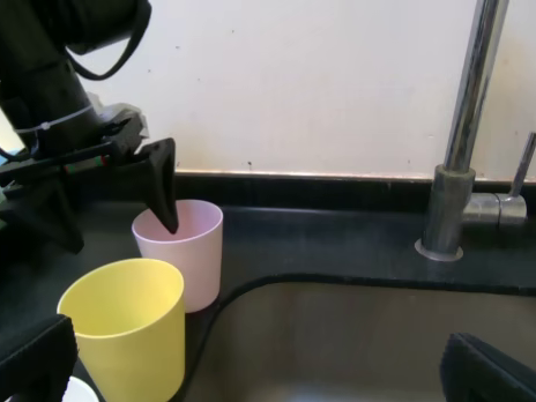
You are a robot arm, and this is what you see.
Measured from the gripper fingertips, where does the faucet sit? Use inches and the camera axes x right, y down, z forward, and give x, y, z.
(8.0, -1.4, 11.1)

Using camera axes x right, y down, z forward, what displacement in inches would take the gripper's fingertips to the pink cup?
(-2.2, 0.0, 8.0)

